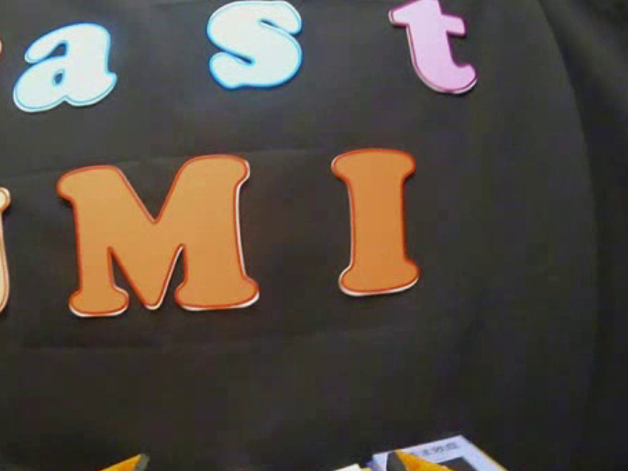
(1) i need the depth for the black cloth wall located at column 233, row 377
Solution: 798 mm.
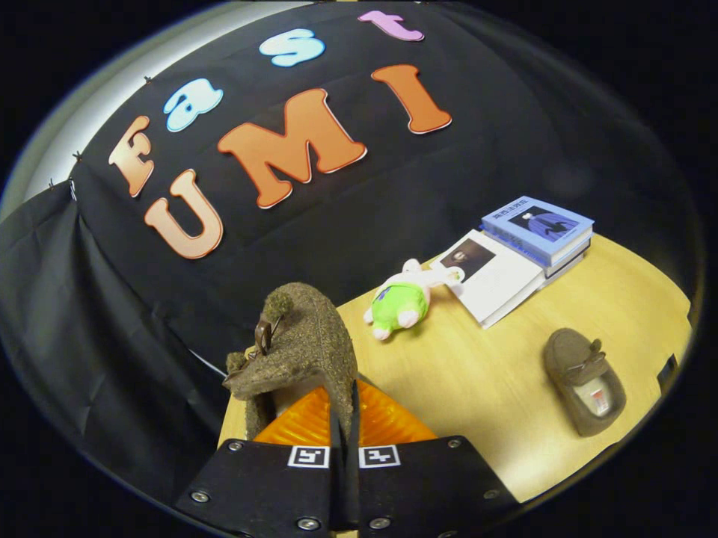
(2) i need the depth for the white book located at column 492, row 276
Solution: 457 mm.
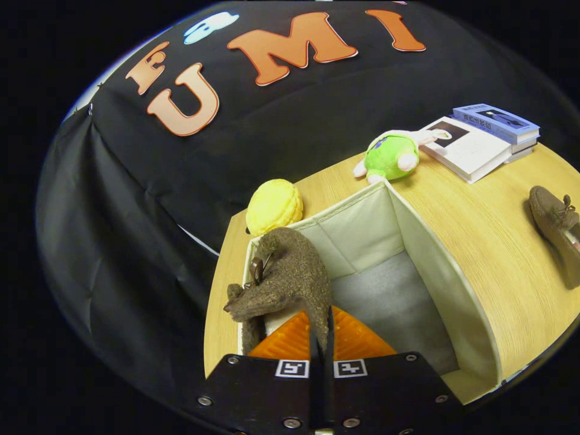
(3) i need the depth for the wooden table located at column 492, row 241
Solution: 188 mm.
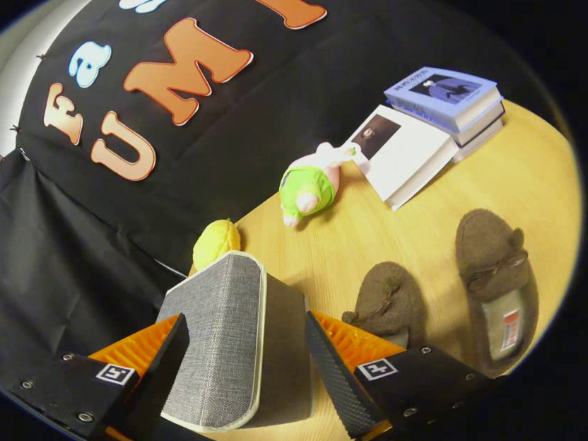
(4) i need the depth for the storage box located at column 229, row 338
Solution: 208 mm.
